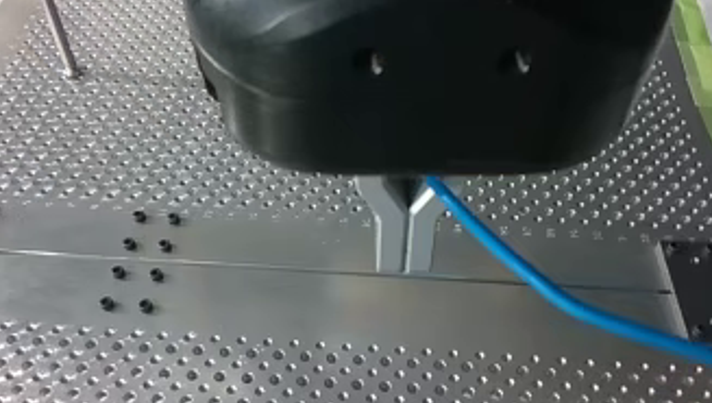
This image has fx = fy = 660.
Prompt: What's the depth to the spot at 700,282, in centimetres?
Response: 53

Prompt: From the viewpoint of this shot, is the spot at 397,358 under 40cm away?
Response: no

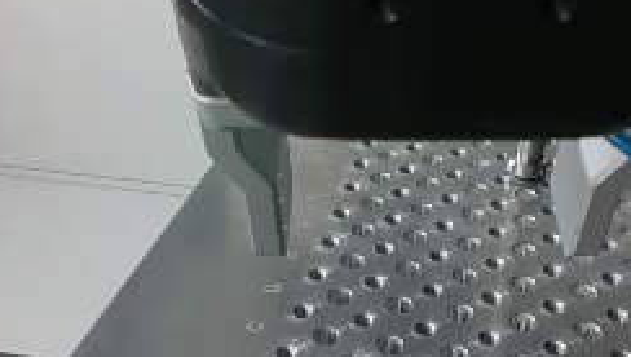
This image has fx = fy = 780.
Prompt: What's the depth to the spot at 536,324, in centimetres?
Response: 25

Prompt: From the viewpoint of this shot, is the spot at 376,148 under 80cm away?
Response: yes

